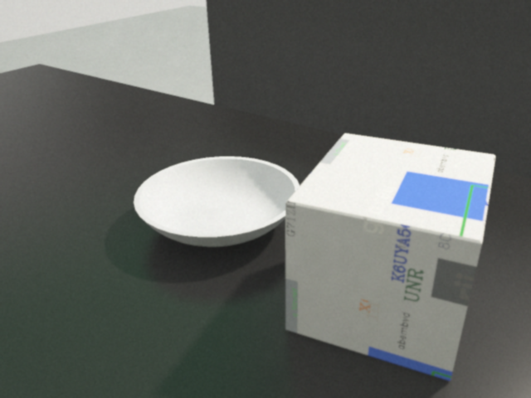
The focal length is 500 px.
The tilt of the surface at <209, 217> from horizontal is 0 degrees.
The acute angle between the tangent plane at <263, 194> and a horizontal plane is 36 degrees.
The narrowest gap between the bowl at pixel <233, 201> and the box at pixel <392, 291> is 0.024 m.
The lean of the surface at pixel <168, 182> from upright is 36 degrees.
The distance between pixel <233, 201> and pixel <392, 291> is 0.151 m.
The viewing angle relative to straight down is 61 degrees.
